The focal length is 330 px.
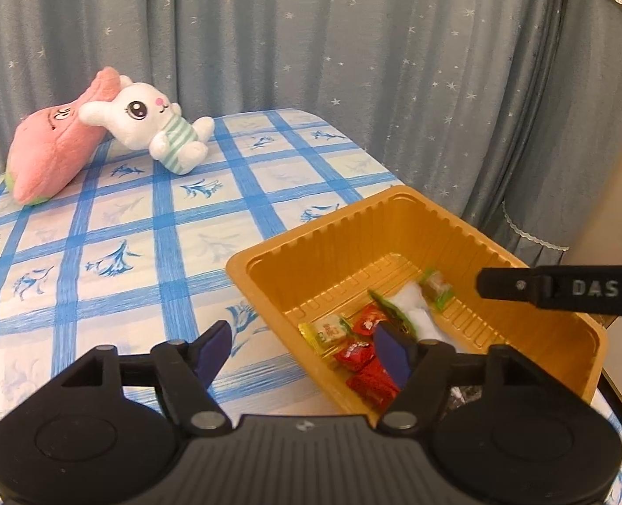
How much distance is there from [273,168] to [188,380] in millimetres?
423

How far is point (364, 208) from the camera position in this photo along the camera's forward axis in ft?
0.997

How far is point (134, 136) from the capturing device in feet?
1.174

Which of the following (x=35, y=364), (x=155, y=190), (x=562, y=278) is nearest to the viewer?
(x=562, y=278)

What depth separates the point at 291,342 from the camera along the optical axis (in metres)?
0.194

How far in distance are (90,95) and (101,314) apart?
0.988 ft

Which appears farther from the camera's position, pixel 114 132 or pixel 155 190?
pixel 155 190

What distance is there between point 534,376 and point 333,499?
0.064m

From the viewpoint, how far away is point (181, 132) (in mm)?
407

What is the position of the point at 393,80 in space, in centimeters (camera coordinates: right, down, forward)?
(23.9, -49.2, 82.7)

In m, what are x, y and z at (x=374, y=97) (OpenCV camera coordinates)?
(0.165, -0.399, 0.771)

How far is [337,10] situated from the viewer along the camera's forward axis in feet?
1.973

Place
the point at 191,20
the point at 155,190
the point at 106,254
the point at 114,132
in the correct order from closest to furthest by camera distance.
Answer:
the point at 106,254
the point at 114,132
the point at 155,190
the point at 191,20

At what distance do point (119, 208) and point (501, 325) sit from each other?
0.466 m

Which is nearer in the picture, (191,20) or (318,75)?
(191,20)

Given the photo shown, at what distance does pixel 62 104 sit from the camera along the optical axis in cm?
51.0

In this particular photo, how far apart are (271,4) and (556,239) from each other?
1.254m

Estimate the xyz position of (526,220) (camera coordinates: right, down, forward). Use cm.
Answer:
(82.0, -11.7, 104.7)

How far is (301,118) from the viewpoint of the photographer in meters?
0.635

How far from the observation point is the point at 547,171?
89.8 cm

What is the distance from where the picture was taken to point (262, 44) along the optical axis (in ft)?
2.032

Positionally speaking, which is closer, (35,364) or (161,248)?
(35,364)

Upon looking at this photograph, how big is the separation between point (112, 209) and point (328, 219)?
0.292 meters
